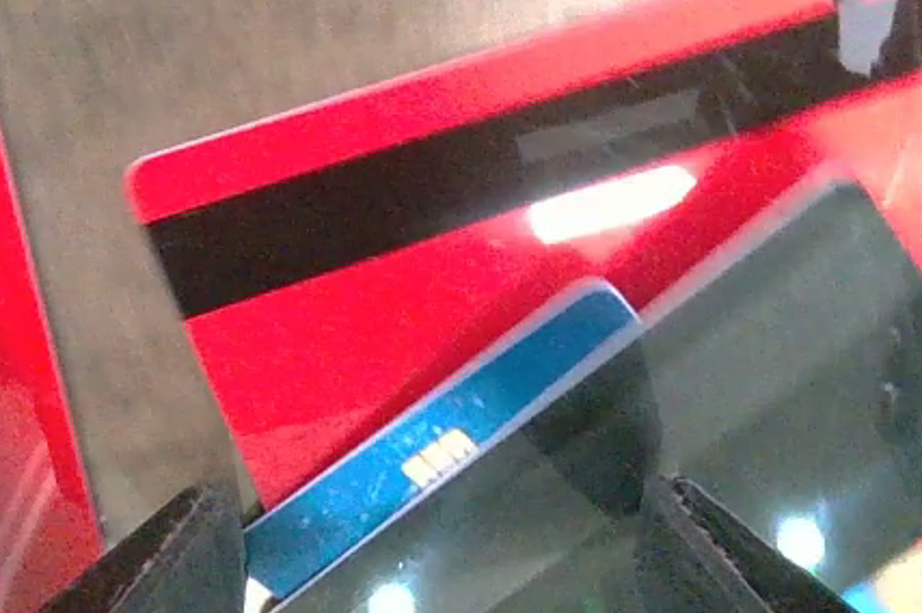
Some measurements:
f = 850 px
Q: In top-left-origin pixel coordinates, would checking whether the y of the blue card near (x=324, y=521) exceeds the y of the large red VIP card near (x=353, y=240) return true?
A) yes
B) no
A: A)
Q: With scissors working up from the picture's bottom, which of the blue card near (x=324, y=521) or the large red VIP card near (x=353, y=240) do they reach first?
A) the large red VIP card
B) the blue card
A: B)
